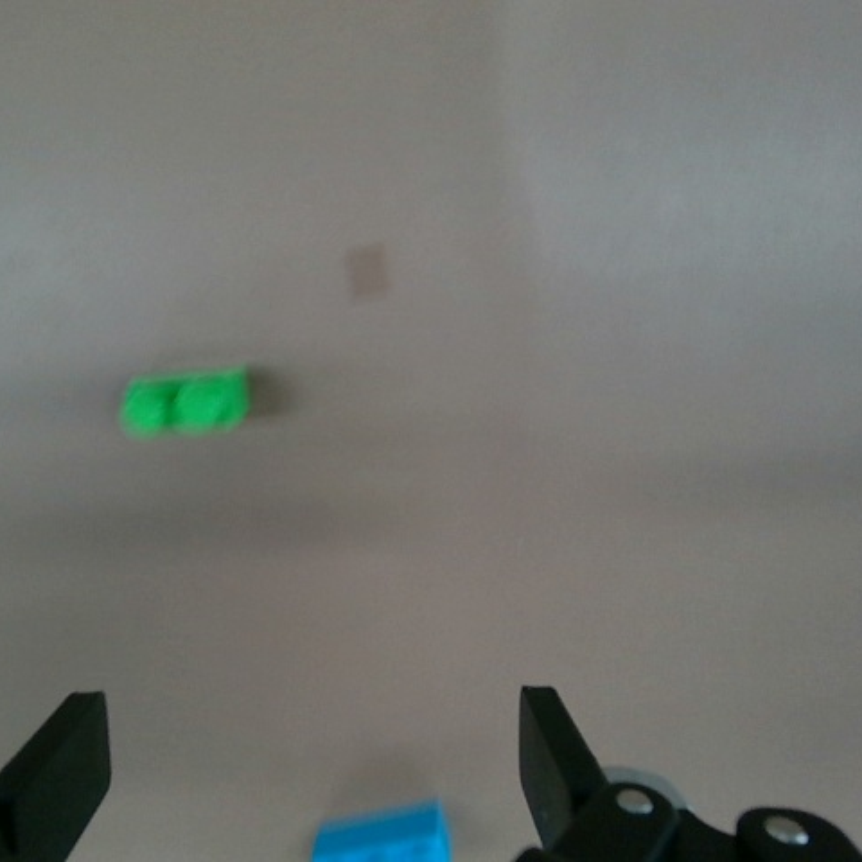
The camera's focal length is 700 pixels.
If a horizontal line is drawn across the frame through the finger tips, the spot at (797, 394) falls above it.
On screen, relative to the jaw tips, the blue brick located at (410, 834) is lower.
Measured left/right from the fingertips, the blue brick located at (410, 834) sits 4 centimetres to the right.
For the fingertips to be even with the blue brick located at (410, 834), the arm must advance 30 centimetres.
